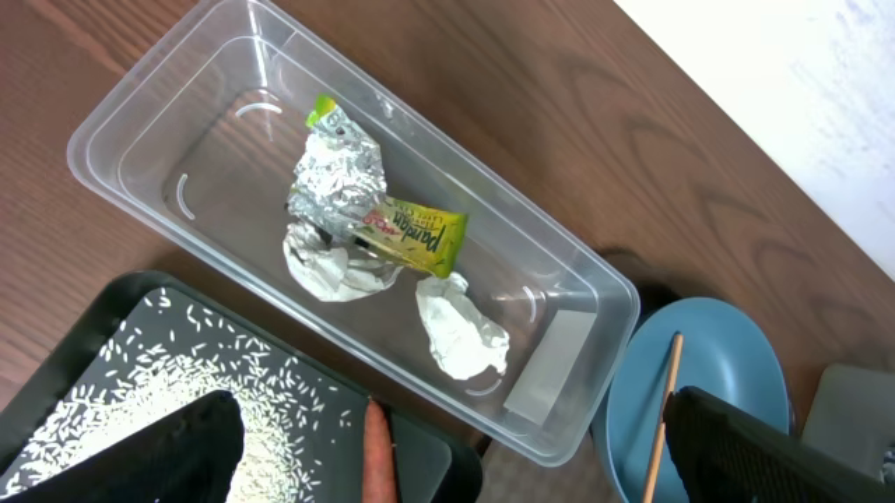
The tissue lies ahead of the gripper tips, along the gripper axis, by 199 millimeters.
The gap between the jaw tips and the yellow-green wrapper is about 230 millimeters.
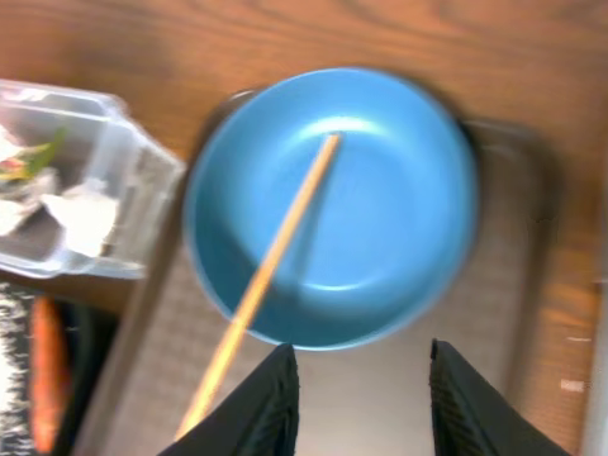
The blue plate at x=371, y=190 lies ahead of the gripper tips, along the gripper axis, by 235 millimeters.
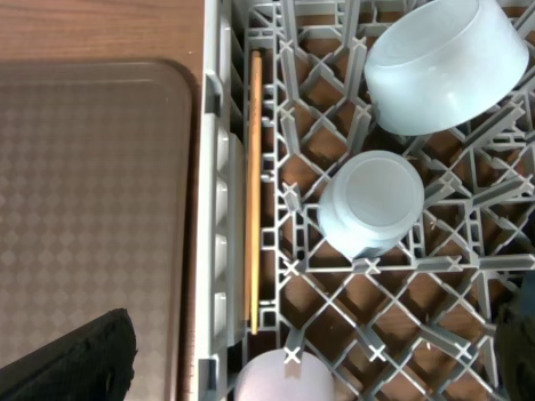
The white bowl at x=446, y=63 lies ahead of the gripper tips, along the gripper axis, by 180 millimeters.
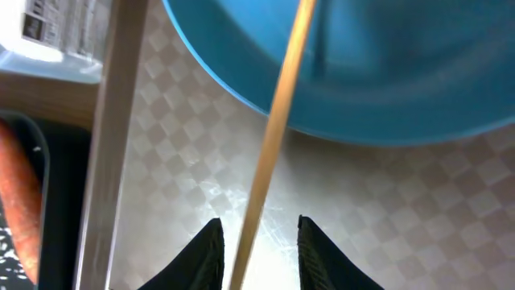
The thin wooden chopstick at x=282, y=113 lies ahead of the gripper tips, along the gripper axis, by 21 millimeters.
